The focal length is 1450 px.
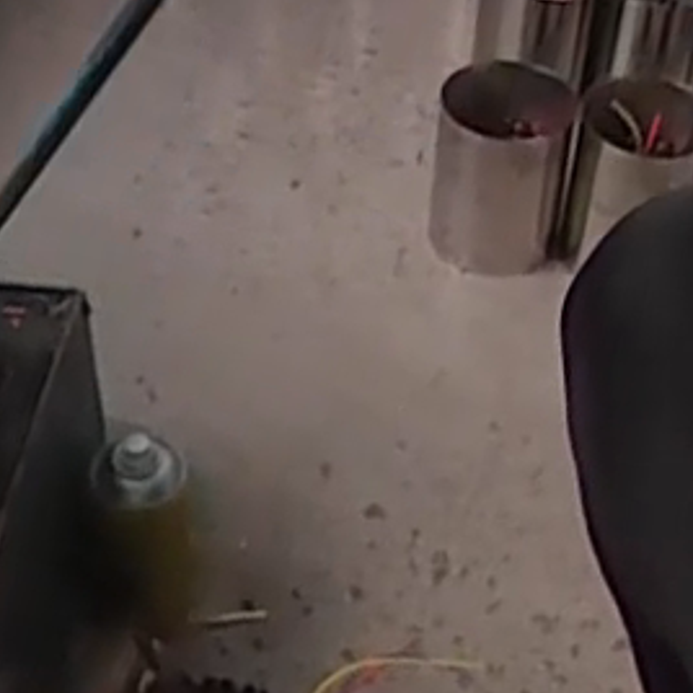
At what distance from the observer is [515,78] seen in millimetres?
1295

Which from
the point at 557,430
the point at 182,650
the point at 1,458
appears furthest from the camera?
the point at 557,430

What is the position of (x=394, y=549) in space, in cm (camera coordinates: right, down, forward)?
(3.7, 15.4, 110.6)

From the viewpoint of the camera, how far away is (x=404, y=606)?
107.6 cm

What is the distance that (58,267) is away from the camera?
1282 mm

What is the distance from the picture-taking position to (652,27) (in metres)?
1.431

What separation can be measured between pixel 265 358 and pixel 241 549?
0.203 metres

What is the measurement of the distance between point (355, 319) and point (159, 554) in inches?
12.21

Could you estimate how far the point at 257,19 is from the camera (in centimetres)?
163.8

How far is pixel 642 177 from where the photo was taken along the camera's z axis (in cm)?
120.4

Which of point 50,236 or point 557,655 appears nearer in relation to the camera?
point 557,655

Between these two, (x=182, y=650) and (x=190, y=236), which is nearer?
(x=182, y=650)

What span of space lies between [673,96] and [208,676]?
2.135ft

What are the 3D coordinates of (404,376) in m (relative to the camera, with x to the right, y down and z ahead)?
(0.050, 0.025, 1.240)

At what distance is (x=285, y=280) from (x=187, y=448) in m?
0.208

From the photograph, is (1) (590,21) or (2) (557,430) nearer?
(2) (557,430)

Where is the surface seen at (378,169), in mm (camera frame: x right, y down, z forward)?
(32, -177, 1438)

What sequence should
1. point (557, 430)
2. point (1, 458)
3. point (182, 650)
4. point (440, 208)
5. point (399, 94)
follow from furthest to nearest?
point (399, 94) > point (440, 208) > point (557, 430) > point (182, 650) > point (1, 458)

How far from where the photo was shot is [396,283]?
1.337 metres

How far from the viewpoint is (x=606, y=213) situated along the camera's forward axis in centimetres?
120.6

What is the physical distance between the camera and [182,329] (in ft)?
4.132

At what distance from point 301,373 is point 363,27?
1.784 ft

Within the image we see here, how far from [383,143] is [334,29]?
0.737ft
